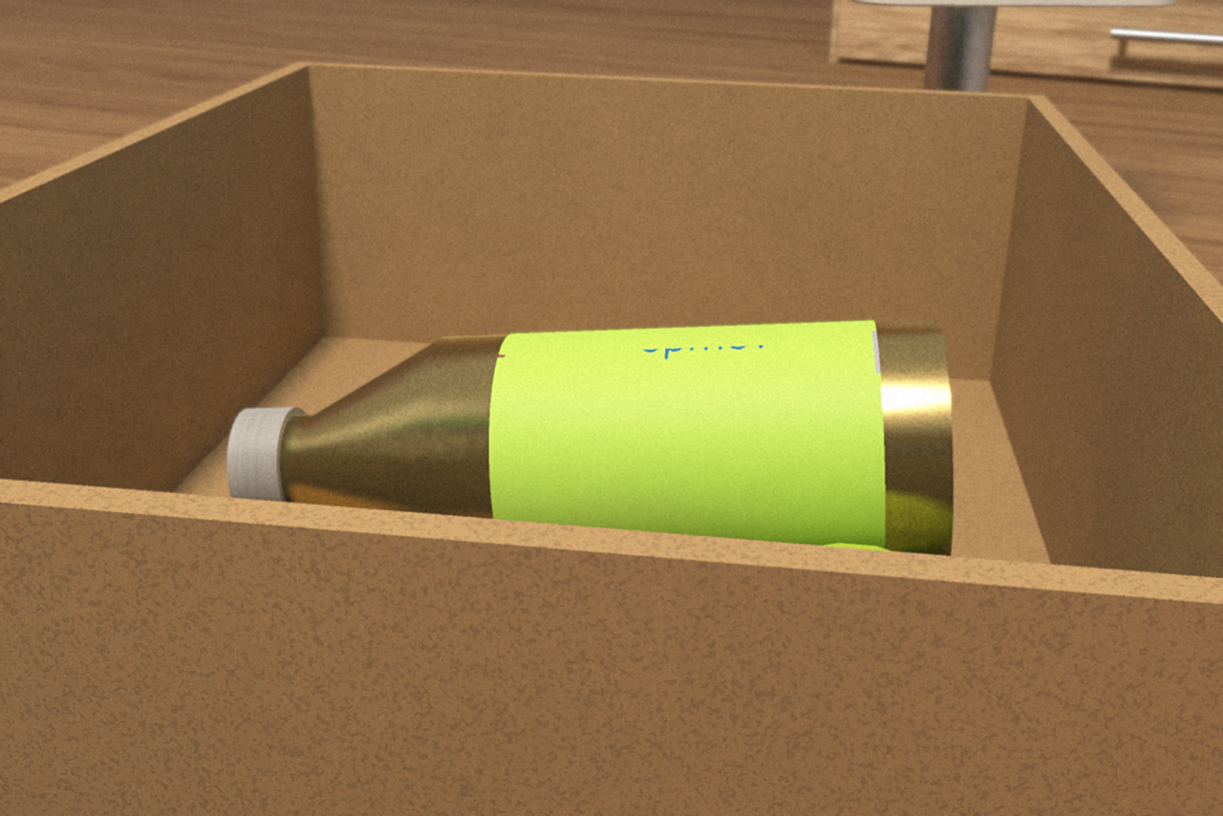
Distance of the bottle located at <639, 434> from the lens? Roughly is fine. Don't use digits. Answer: thirty-two centimetres
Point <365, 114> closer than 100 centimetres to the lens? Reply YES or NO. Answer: YES
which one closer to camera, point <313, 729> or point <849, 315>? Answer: point <313, 729>
